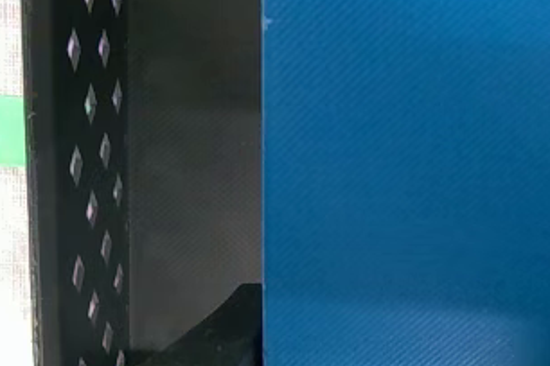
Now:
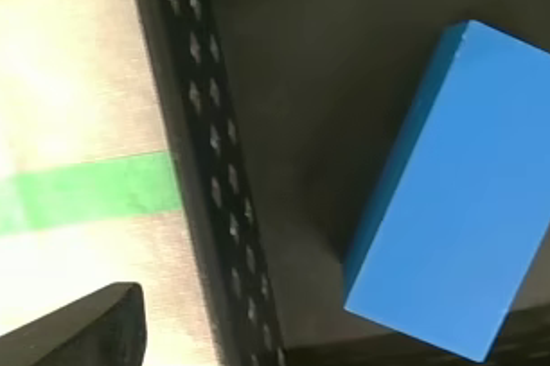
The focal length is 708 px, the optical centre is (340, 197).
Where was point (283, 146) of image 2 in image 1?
[174, 125]
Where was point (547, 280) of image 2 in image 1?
hidden
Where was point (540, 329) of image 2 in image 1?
out of view
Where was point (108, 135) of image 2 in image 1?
out of view
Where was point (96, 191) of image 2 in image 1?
out of view
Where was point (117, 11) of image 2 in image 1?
out of view
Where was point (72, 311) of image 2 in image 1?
on the gripper
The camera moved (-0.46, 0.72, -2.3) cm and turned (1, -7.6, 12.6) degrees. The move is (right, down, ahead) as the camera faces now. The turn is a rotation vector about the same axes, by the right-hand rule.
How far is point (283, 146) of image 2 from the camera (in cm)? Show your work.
Match in image 1: (174, 125)
Lens distortion: small
Without the rotation = (174, 125) rotated by (-1, 7.6, -12.6) degrees = (260, 166)
Shift in x = 260 - 283 = -23 px
Pixels from centre = 260 - 340 = -80 px
Depth = (focal length * move right - pixels from centre * move ahead) / shift = (708 * (-0.46) - (-80) * (-2.3)) / (-23) = (-325.68 - 184) / (-23) = -509.68 / (-23) = 22.2 cm
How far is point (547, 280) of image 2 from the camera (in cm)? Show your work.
Match in image 1: hidden, so can't triangulate
Depth by eye ~ 22.7 cm
